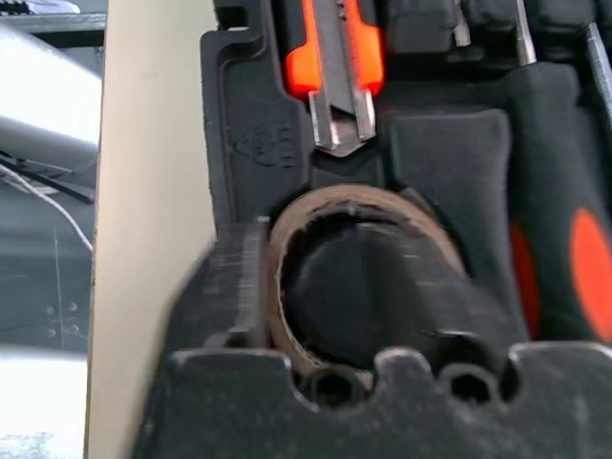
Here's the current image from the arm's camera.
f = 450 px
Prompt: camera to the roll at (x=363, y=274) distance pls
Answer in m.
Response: 0.114 m

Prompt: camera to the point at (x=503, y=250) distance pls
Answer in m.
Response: 0.120 m

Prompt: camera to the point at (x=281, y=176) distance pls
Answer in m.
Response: 0.120 m

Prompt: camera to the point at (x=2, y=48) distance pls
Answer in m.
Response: 0.306 m

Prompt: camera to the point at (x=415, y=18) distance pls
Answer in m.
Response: 0.136 m

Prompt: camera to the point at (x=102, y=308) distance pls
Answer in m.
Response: 0.131 m

